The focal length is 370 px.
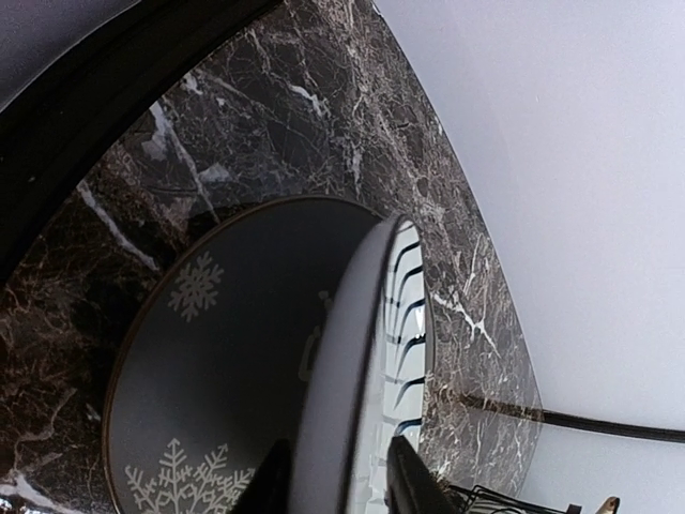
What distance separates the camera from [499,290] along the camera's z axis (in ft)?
1.353

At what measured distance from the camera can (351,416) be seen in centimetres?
6.6

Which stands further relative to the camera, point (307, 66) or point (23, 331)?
point (307, 66)

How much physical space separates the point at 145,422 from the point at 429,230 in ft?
0.767

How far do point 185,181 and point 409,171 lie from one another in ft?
0.549

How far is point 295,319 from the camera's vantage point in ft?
0.543

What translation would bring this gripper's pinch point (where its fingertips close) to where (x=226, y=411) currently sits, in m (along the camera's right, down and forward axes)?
(-0.047, 0.010, 0.048)

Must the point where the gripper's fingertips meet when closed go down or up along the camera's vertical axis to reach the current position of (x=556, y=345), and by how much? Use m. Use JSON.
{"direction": "down", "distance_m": 0.101}

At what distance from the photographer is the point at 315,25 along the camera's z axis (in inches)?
7.26

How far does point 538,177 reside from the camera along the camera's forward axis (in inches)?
12.52

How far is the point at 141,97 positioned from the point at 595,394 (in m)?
0.950

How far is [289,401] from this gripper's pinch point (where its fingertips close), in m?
0.080

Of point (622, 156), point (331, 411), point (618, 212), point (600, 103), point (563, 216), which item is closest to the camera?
point (331, 411)

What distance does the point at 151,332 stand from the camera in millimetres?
111

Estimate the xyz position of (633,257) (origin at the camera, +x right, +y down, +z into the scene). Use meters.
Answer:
(0.345, -0.001, 0.325)

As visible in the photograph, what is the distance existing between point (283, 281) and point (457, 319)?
0.734 ft

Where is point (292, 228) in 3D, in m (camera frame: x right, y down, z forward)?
(-0.017, -0.012, 0.151)

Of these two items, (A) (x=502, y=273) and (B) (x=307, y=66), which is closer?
(B) (x=307, y=66)

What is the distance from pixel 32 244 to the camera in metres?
0.096

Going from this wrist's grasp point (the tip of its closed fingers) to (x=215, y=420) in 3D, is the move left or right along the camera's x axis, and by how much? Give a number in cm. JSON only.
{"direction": "left", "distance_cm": 5.1}

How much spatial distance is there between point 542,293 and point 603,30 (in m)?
0.366

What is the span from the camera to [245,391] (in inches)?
5.83

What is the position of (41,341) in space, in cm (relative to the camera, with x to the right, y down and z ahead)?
(-10.2, 2.9, 9.7)

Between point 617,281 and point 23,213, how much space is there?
540 mm

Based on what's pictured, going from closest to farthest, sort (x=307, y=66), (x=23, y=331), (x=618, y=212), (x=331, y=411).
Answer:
(x=331, y=411) → (x=23, y=331) → (x=307, y=66) → (x=618, y=212)

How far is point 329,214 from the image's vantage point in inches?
6.50

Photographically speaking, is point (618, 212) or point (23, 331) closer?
point (23, 331)
